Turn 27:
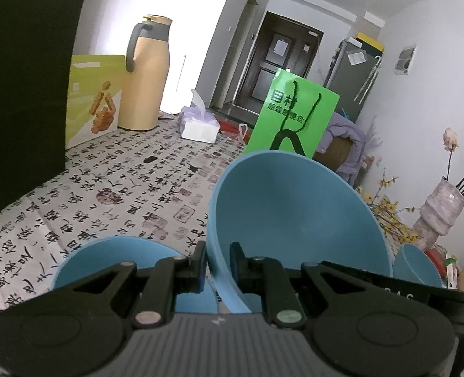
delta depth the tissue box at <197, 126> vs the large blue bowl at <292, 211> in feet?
1.5 feet
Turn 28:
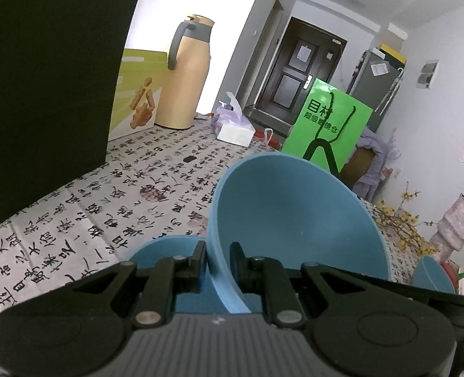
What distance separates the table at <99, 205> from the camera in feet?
1.1 feet
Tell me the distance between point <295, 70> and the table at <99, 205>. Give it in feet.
16.9 feet
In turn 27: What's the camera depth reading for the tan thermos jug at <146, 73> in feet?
1.8 feet
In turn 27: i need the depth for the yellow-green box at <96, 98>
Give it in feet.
1.5 feet
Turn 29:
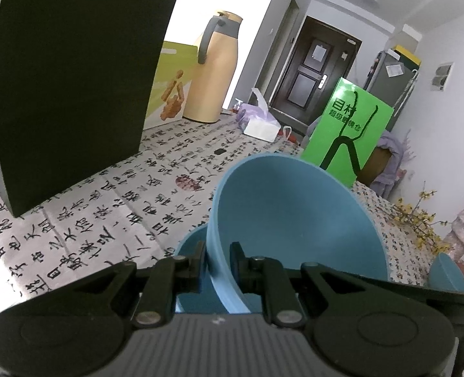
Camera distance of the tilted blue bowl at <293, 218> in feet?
0.7 feet
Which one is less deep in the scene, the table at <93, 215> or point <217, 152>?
The table at <93, 215>
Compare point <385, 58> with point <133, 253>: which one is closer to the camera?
Point <133, 253>
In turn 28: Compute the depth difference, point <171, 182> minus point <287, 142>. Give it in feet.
-0.7 feet
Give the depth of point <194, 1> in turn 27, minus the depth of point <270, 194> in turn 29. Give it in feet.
6.9 feet
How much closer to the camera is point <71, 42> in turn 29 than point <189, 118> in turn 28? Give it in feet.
1.6 feet
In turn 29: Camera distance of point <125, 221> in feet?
1.0 feet
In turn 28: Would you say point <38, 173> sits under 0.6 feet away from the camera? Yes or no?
No
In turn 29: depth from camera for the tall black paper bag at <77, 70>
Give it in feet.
0.7 feet
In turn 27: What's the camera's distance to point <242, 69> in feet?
15.0 feet
